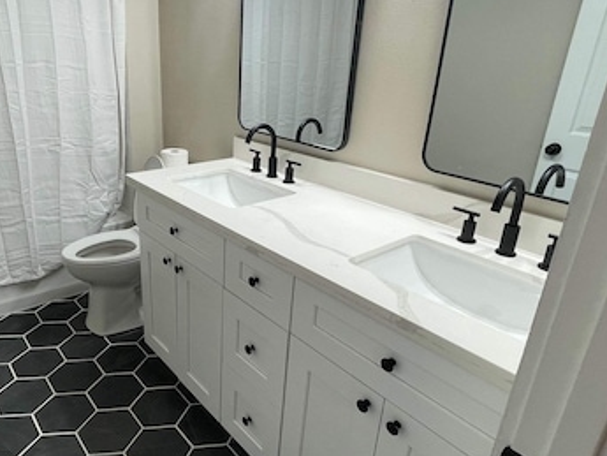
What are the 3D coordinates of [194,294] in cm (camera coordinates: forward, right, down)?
(157, -39, 23)

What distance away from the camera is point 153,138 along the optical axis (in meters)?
2.50

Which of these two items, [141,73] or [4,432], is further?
[141,73]

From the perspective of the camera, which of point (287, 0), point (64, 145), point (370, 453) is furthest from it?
point (64, 145)

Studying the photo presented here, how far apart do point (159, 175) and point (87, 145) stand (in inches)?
29.8

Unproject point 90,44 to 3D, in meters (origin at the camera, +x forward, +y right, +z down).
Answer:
(2.09, -1.03, -0.88)

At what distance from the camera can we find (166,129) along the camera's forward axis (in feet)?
8.16

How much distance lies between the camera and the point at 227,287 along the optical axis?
1405mm

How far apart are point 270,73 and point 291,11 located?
242 mm

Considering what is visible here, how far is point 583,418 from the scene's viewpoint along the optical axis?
483 mm

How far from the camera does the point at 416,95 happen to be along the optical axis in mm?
1475

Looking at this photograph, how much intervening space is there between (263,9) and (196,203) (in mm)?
898

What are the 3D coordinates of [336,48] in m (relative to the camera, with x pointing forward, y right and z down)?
(1.63, 0.10, -0.62)

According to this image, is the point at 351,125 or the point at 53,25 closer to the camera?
the point at 351,125

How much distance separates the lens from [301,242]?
4.07 feet

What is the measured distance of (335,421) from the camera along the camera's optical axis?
46.6 inches

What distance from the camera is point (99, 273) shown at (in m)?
1.95

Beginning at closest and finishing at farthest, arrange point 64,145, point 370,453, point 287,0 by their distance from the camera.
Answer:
point 370,453
point 287,0
point 64,145

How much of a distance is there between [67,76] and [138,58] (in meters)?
0.40

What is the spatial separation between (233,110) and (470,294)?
1.28 meters

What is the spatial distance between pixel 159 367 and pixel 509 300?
1.41m

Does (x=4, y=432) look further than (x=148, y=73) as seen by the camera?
No

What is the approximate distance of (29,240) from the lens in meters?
2.15
